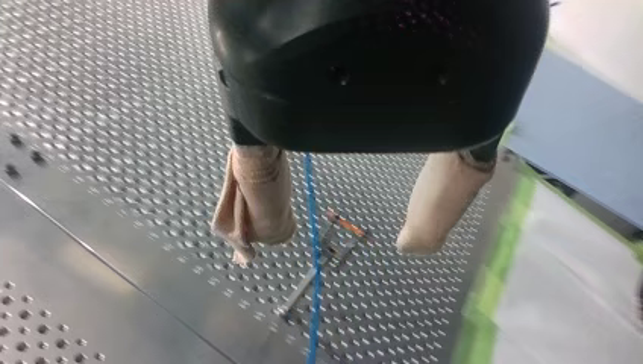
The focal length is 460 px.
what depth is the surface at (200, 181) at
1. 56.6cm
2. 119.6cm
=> 1
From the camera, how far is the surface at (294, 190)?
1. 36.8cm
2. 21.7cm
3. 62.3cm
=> 3
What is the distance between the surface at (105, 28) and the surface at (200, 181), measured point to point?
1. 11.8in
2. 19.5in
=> 1
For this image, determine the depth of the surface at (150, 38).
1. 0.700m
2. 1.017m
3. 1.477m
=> 1
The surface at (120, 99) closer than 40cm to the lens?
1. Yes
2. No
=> 2
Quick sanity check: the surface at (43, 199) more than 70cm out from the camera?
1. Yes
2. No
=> 2
